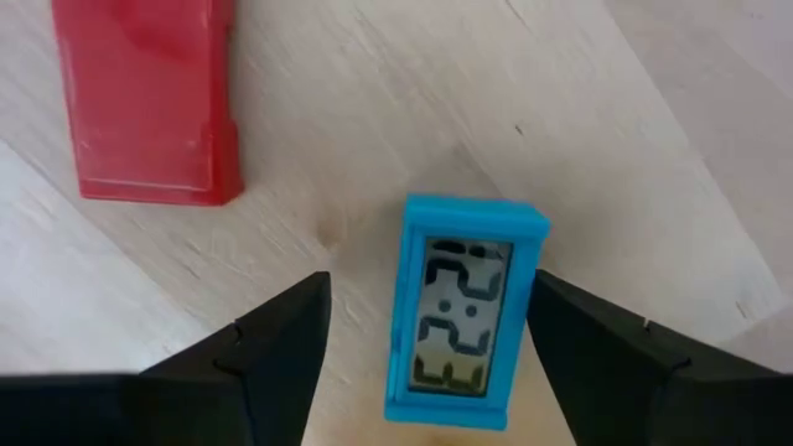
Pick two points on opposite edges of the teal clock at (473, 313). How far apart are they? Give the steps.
Physical size ≈ 3.4 cm
Edges: (394, 305), (525, 319)
Size in pixels = √((525 − 394)² + (319 − 305)²) = 132 px
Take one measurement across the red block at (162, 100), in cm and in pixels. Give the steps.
Physical size ≈ 3.4 cm
Edges: (67, 106), (228, 97)
Size in pixels = √((228 − 67)² + (106 − 97)²) = 161 px
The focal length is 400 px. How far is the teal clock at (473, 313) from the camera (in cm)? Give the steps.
Depth = focal length × physical size / size in pixels = 400 × 3.4 / 132 = 10.3 cm
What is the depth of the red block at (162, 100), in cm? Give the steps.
Depth = focal length × physical size / size in pixels = 400 × 3.4 / 161 = 8.4 cm
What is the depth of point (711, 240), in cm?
11.1
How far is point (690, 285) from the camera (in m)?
0.115
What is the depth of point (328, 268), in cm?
11.6
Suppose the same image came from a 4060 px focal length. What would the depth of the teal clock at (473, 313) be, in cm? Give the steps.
Depth = focal length × physical size / size in pixels = 4060 × 3.4 / 132 = 104.6 cm
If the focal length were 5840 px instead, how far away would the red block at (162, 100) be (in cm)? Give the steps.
Depth = focal length × physical size / size in pixels = 5840 × 3.4 / 161 = 123.3 cm
